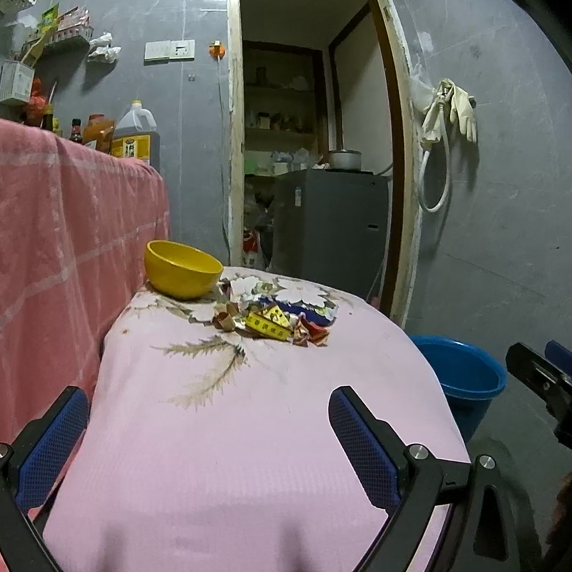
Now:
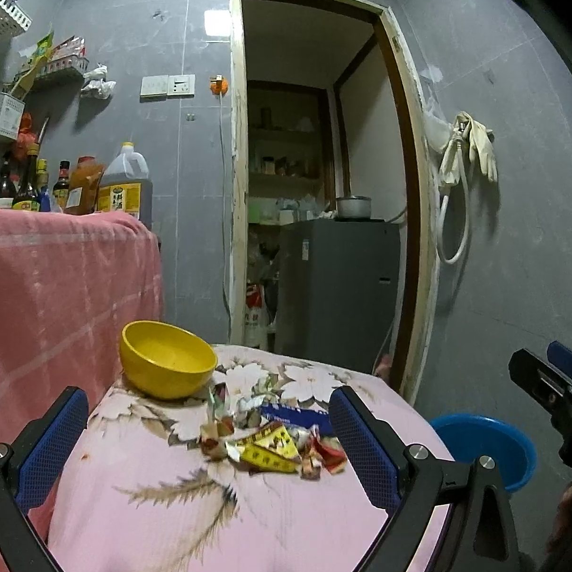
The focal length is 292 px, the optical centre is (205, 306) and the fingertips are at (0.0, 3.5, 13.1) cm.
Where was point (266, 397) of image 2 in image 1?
[263, 294]
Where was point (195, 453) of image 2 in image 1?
[210, 328]
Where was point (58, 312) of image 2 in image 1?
[105, 220]
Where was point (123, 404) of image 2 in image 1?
[150, 299]
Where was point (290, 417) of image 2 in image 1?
[283, 307]
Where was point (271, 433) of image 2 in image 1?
[268, 311]
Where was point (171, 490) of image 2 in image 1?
[195, 347]
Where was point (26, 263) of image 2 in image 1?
[89, 180]
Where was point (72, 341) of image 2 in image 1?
[113, 245]
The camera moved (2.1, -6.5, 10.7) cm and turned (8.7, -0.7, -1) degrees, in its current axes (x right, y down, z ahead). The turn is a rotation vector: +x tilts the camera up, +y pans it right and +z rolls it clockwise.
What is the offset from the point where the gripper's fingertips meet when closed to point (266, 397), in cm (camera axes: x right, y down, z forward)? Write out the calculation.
Same point in image 1: (263, 294)
Lens distortion: too large to triangulate
Depth ≈ 36.4 cm
Right of the camera ≈ 8.0 cm
Down from the camera ≈ 12.0 cm
Offset = (right, down, depth) − fingertips = (8.0, 12.0, 36.4) − (0.0, 3.5, 13.1) = (8.0, 8.5, 23.3) cm
Between the fingers? no
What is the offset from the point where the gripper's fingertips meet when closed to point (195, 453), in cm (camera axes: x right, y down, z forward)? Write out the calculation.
Same point in image 1: (210, 328)
Lens distortion: too large to triangulate
Depth ≈ 27.7 cm
Right of the camera ≈ -1.0 cm
Down from the camera ≈ 15.3 cm
Offset = (right, down, depth) − fingertips = (-1.0, 15.3, 27.7) − (0.0, 3.5, 13.1) = (-1.0, 11.8, 14.6) cm
Between the fingers? no
